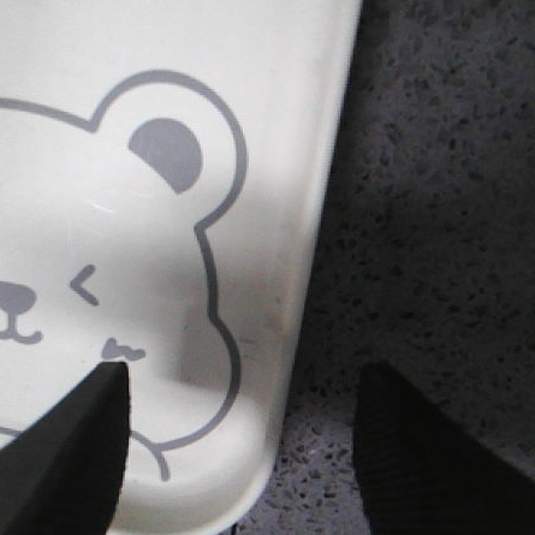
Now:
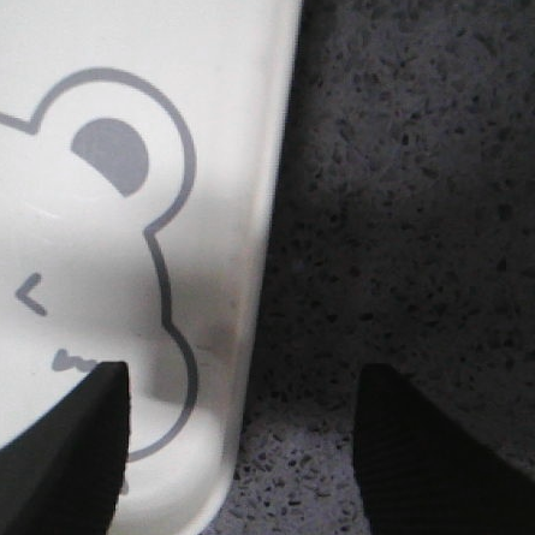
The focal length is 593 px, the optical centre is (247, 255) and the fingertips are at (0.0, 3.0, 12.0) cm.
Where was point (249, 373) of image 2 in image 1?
[292, 367]
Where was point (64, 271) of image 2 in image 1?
[115, 263]
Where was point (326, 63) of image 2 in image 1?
[377, 68]
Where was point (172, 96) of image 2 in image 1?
[227, 99]
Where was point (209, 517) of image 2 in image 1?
[247, 506]
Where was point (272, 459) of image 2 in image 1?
[309, 452]
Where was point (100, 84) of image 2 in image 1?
[159, 86]
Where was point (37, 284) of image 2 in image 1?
[91, 275]
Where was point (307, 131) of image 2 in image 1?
[356, 134]
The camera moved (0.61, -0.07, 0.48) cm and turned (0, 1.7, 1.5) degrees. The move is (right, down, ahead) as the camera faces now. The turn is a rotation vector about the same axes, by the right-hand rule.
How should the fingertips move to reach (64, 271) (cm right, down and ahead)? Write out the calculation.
In image 1: (115, 263)
Lens distortion: small
Corrected for the turn = (115, 263) rotated by (0, -1.7, -1.5) degrees = (97, 267)
Disparity in x = 97 - 64 = 33 px
Pixels from centre = 97 - 247 = -150 px
Depth = (focal length * move right - pixels from centre * move ahead) / disparity = (593 * 0.61 - (-150) * 0.48) / 33 = (361.73 - (-72)) / 33 = 433.73 / 33 = 13.1 cm
Right of the camera = (x - centre x) * depth / focal length = (64 - 247) * 13.1 / 593 = -4.0 cm
Down from the camera = (y - centre y) * depth / focal length = (271 - 255) * 13.1 / 593 = 0.4 cm
From the fingertips = (right, down, depth) - fingertips = (-4.0, 0.4, 13.1) - (0.0, 3.0, 12.0) = (-4.0, -2.6, 1.1) cm
If I closed now, would that point be between the fingertips? no
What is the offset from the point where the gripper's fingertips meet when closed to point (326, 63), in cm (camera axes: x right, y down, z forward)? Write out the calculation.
In image 1: (377, 68)
Lens distortion: small
Corrected for the turn = (377, 68) rotated by (0, -1.7, -1.5) degrees = (354, 66)
Disparity in x = 354 - 326 = 28 px
Pixels from centre = 354 - 247 = 107 px
Depth = (focal length * move right - pixels from centre * move ahead) / disparity = (593 * 0.61 - 107 * 0.48) / 28 = (361.73 - 51.36) / 28 = 310.37 / 28 = 11.1 cm
Right of the camera = (x - centre x) * depth / focal length = (326 - 247) * 11.1 / 593 = 1.5 cm
Down from the camera = (y - centre y) * depth / focal length = (63 - 255) * 11.1 / 593 = -3.6 cm
From the fingertips = (right, down, depth) - fingertips = (1.5, -3.6, 11.1) - (0.0, 3.0, 12.0) = (1.5, -6.6, -0.9) cm
If I closed now, would that point be between the fingertips? no
